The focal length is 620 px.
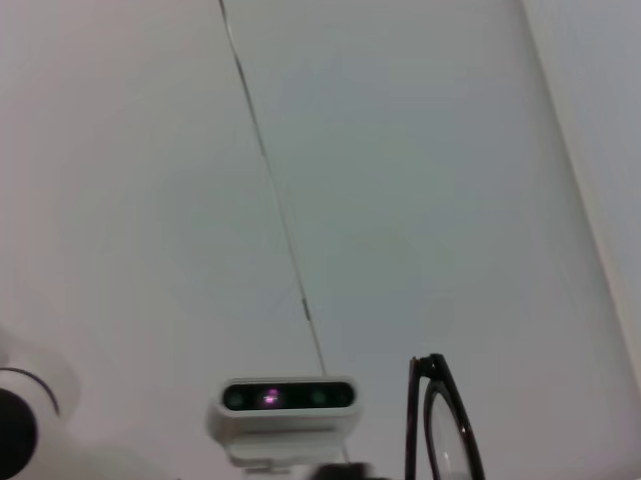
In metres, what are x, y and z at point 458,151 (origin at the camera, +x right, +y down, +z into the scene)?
(0.179, -0.115, 0.809)

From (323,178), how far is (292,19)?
0.668 feet

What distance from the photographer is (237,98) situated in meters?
0.785

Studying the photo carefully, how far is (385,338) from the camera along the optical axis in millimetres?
796

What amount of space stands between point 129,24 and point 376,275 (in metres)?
0.437

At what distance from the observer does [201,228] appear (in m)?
0.777

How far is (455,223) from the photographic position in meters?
0.808

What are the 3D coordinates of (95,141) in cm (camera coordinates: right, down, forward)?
(-27.4, -12.0, 76.9)

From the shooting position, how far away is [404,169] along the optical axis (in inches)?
31.65

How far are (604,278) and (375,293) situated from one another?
29.5 centimetres

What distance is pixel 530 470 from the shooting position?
810 millimetres

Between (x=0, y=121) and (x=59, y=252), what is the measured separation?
0.172m

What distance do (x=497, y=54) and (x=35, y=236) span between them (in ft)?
2.030

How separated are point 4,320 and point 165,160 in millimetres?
267

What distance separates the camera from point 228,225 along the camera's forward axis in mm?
780

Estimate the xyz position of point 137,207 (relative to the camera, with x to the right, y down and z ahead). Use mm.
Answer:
(-224, -40, 770)

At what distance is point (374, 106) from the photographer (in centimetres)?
80.1

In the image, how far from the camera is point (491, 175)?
31.92 inches
